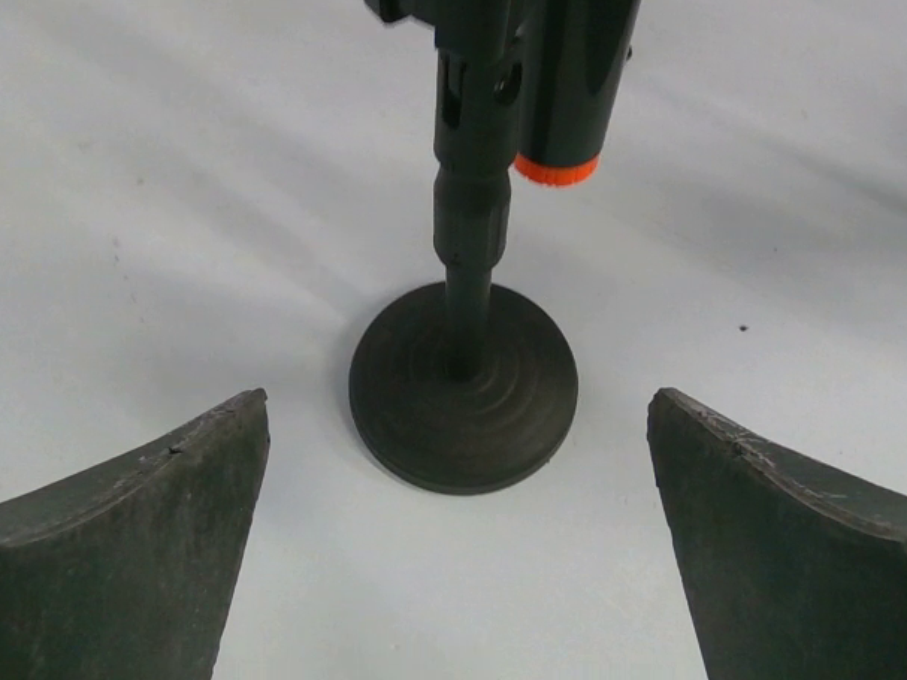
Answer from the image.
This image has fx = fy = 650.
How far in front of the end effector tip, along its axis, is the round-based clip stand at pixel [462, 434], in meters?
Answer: 0.066m.
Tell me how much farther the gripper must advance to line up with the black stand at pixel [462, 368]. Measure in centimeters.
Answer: 9.1cm.
